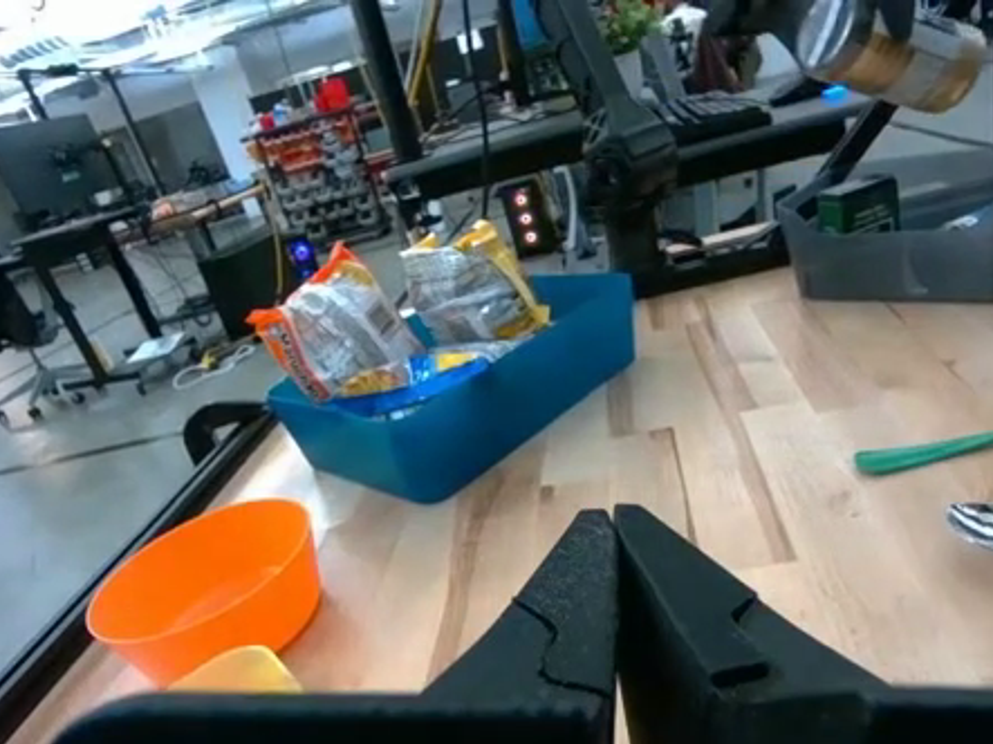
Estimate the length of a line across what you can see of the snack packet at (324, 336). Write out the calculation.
Real size ≈ 9.6 cm
Opposite edges: (282, 367), (382, 295)
Size in the image = √((382 − 282)² + (367 − 295)²) = 123 px
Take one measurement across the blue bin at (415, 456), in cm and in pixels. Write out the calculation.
Real size ≈ 27.1 cm
Opposite edges: (310, 462), (633, 328)
Size in the image = √((633 − 310)² + (462 − 328)²) = 350 px
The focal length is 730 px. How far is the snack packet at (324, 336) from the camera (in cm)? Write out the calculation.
Distance = focal length × real size / size in the image = 730 × 9.6 / 123 = 57.0 cm
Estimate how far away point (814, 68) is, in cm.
48.9
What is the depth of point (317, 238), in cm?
484.9
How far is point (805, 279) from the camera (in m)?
0.598
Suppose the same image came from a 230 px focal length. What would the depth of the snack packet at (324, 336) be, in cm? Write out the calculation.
Distance = focal length × real size / size in the image = 230 × 9.6 / 123 = 18.0 cm
